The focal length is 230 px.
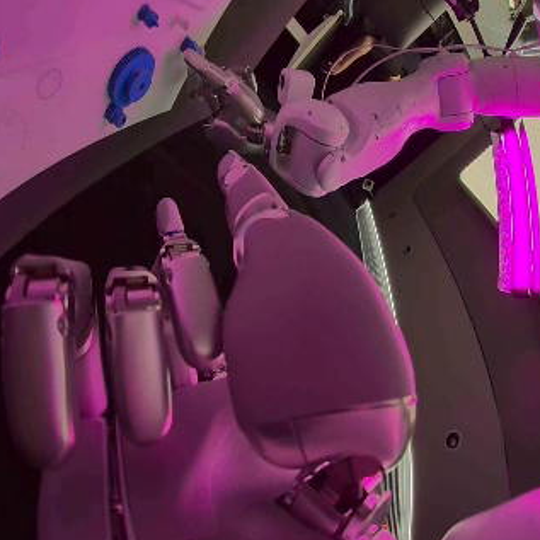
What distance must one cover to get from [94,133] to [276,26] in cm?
52.6

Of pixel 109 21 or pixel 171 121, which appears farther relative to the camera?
pixel 171 121

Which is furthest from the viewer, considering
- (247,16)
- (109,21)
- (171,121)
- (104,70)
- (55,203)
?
(171,121)

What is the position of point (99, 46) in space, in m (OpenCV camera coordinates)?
(-0.138, -0.151, 0.119)

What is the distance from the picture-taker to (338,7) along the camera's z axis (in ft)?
3.534

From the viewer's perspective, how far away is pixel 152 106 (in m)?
0.277

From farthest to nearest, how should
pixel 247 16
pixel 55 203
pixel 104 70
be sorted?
pixel 247 16 → pixel 55 203 → pixel 104 70

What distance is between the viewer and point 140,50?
162mm

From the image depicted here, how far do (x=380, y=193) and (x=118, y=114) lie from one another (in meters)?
2.951

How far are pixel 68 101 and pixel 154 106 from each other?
0.174m

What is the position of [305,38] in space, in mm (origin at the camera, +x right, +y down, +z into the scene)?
(294, -1242, 1240)

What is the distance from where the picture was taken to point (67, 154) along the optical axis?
0.558 ft

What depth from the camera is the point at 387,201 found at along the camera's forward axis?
8.063 feet

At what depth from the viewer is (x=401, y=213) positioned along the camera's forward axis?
2.192 m

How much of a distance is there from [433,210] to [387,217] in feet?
1.759

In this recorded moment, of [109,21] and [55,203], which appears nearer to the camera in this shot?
[109,21]

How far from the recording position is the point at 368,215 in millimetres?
2566

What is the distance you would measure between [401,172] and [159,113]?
2.949m

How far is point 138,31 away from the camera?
146 millimetres

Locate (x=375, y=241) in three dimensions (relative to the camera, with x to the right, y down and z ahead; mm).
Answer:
(1112, -225, 2290)

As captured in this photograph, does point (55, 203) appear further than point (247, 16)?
No

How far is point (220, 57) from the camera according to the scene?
358mm

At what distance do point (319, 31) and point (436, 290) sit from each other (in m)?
1.654
